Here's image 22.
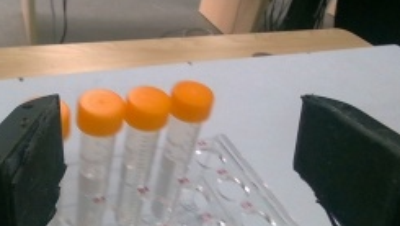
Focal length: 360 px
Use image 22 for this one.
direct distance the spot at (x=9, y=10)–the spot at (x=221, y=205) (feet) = 7.0
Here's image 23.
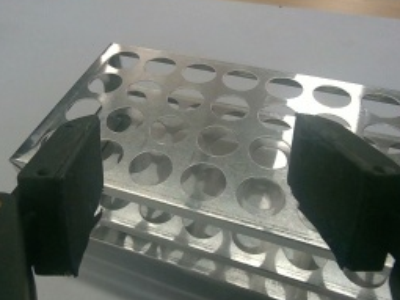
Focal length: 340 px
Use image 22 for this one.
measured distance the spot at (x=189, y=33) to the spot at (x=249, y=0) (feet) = 1.3
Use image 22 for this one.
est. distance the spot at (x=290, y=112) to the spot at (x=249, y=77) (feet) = 0.2
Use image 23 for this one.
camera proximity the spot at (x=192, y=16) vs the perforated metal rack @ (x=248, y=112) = perforated metal rack @ (x=248, y=112)
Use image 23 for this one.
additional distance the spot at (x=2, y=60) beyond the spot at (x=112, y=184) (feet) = 0.6
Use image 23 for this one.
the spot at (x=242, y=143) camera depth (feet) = 0.5
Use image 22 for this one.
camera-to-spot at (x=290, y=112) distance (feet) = 1.3
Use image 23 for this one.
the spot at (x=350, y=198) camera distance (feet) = 0.3
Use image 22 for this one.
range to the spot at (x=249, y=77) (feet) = 1.5
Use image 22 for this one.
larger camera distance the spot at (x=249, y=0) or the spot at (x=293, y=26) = spot at (x=249, y=0)
